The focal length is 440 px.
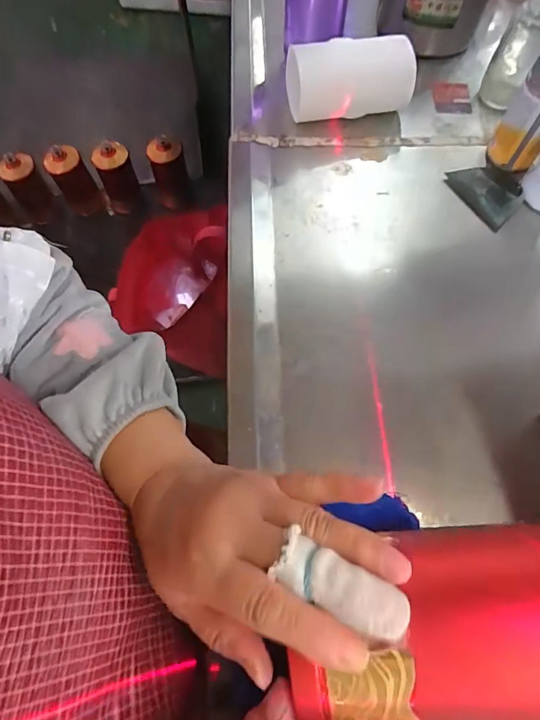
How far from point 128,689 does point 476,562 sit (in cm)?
20.3

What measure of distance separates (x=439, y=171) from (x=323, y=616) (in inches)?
18.11

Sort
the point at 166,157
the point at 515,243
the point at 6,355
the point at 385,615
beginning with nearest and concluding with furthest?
the point at 385,615, the point at 6,355, the point at 515,243, the point at 166,157

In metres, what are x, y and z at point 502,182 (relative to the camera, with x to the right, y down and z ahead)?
(0.245, -0.187, 0.467)

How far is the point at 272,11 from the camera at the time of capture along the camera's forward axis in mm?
883

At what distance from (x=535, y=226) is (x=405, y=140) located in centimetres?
17.0

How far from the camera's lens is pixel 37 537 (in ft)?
0.69

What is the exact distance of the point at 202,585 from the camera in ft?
0.66

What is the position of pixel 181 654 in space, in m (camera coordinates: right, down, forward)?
(-0.058, 0.192, 0.289)

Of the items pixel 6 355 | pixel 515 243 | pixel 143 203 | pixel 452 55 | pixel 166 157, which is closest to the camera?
pixel 6 355

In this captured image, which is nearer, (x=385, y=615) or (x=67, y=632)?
(x=385, y=615)

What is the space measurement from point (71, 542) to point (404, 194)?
444 mm

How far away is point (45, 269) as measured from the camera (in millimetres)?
320

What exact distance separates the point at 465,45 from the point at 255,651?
68.1 cm

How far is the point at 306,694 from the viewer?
7.63 inches

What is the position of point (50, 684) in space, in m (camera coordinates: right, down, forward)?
(-0.100, 0.148, 0.202)

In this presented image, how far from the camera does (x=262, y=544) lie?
0.21 meters

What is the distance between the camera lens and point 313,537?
0.683 ft

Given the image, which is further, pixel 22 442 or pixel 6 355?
pixel 6 355

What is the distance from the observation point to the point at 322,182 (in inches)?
18.81

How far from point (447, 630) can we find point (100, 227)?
1.29 metres

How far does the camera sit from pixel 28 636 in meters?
0.19

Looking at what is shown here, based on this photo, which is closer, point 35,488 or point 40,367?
point 35,488
